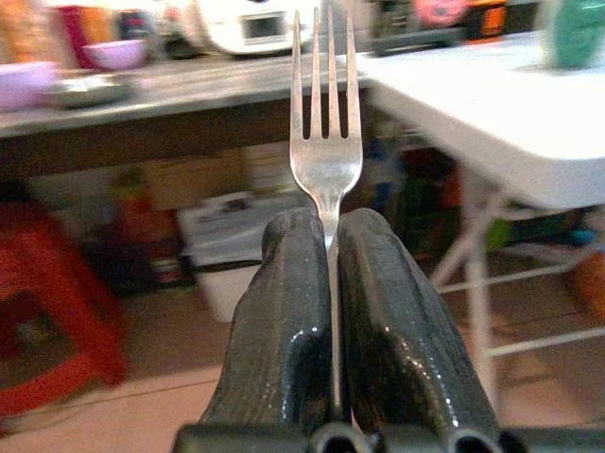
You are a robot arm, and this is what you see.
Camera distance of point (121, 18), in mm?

1057

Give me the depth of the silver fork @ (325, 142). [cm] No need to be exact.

12

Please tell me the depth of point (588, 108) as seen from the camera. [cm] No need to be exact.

36

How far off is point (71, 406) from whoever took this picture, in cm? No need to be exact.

95

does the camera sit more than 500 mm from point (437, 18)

Yes

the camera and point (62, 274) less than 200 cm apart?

Yes

